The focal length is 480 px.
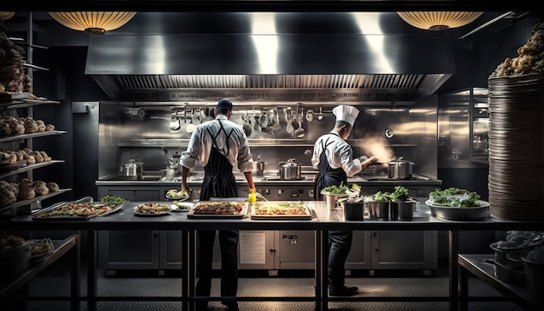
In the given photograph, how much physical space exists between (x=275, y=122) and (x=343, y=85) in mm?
1087

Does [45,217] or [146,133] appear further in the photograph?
[146,133]

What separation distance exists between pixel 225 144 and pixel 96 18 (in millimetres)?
1848

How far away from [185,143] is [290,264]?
2.30 metres

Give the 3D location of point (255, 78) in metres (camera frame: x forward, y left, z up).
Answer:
(6.52, 0.23, 1.05)

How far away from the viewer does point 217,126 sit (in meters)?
4.78

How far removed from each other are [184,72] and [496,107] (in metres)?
3.92

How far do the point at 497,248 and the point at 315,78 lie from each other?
3779mm

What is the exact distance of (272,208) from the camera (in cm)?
381

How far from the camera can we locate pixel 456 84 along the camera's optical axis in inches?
265

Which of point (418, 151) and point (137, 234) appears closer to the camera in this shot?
point (137, 234)

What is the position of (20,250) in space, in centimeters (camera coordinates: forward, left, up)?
(333, 175, -66)

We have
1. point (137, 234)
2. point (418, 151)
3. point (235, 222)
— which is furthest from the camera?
point (418, 151)

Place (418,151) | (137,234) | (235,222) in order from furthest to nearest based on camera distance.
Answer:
(418,151) → (137,234) → (235,222)

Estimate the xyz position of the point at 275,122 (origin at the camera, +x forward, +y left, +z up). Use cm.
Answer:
(684, -4, 47)

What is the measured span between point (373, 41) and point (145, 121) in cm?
340

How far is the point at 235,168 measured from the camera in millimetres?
6922

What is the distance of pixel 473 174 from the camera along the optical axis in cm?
663

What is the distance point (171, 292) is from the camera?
5.31 meters

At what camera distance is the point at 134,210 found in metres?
3.80

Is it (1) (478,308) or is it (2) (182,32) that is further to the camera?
(2) (182,32)

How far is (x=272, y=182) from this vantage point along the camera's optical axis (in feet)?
19.8

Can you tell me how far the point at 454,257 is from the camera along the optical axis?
12.5 ft
